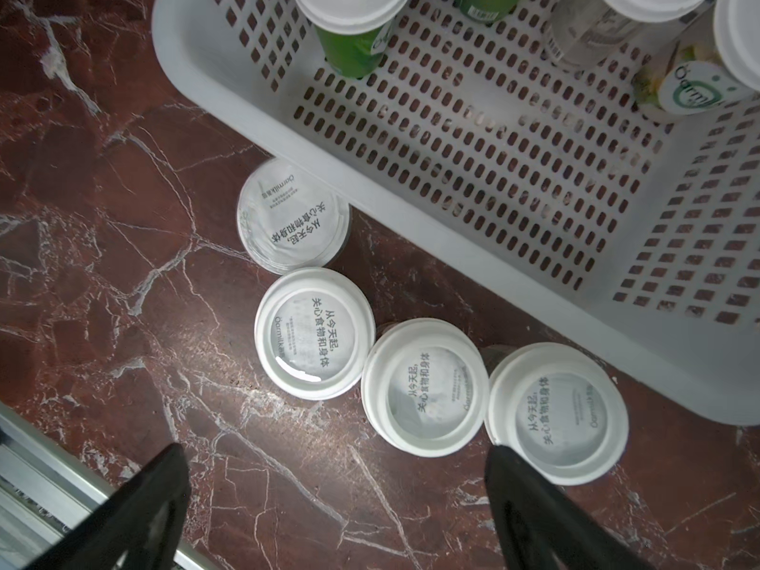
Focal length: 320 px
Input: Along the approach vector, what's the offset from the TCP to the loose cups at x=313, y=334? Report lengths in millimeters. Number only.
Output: 95
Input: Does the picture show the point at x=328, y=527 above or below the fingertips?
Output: below
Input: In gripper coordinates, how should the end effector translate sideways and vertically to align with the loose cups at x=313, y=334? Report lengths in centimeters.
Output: left: 1.4 and down: 2.5
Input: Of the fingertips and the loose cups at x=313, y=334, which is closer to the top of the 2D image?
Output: the loose cups at x=313, y=334
